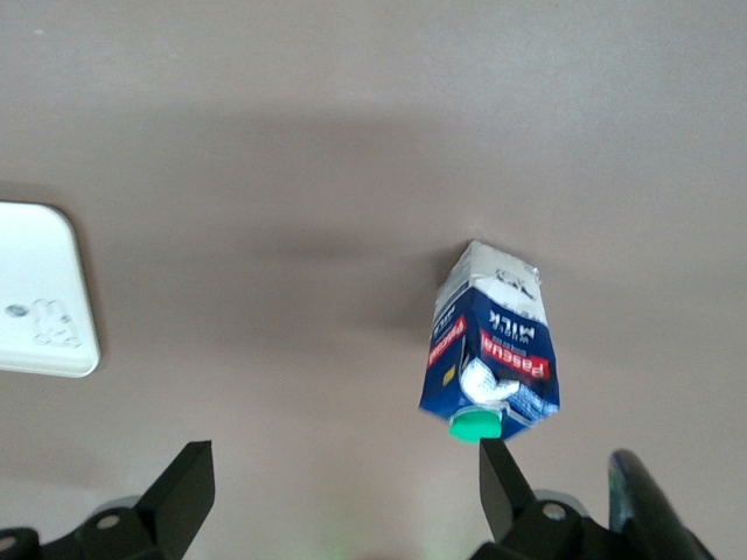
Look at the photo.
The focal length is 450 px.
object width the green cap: 3.2 centimeters.
